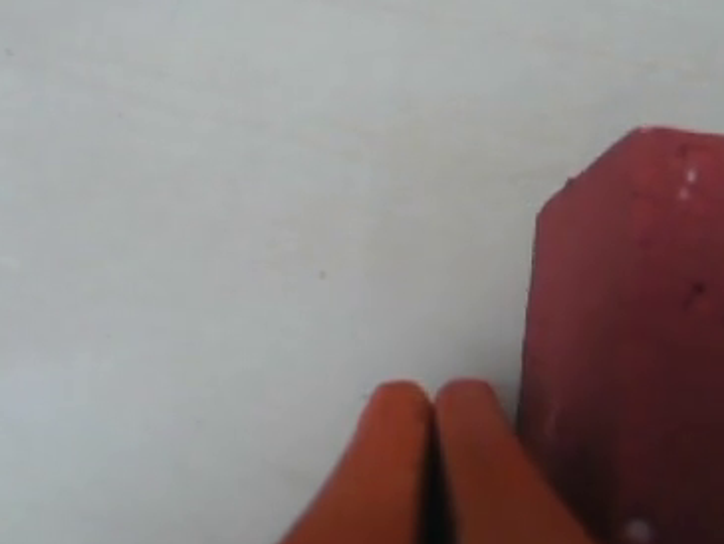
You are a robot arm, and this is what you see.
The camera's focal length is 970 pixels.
The depth at point column 110, row 28 is 14.7 centimeters.
The direct distance between point column 352, row 406 and point column 342, row 203 works out to 3.0 centimeters.
Point column 352, row 406 is at a depth of 14.6 centimeters.
